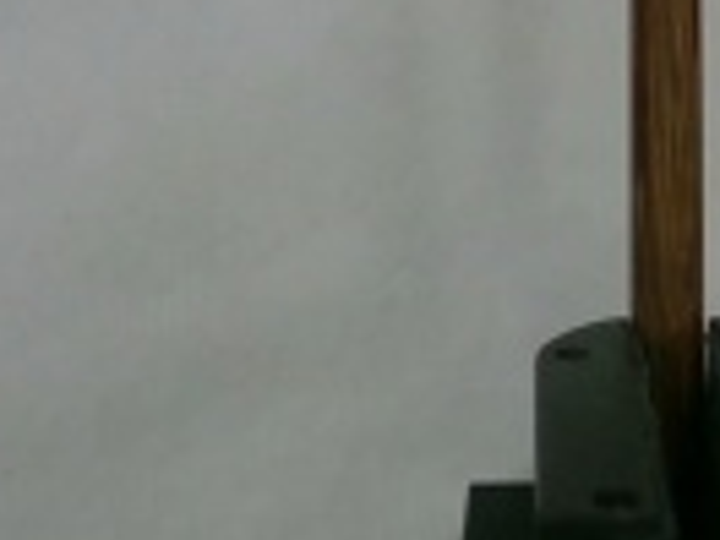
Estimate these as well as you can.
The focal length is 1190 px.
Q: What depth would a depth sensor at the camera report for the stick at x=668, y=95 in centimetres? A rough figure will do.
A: 9 cm
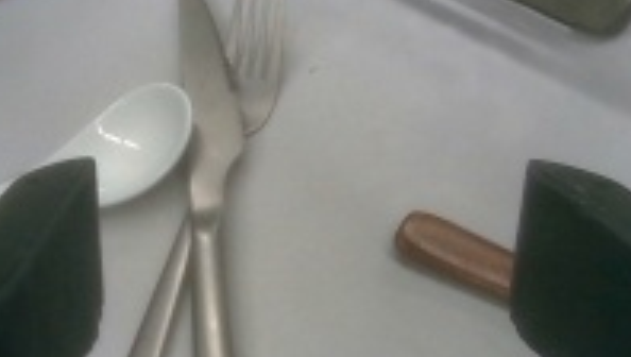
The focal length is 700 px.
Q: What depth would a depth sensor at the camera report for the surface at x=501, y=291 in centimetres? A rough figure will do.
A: 21 cm
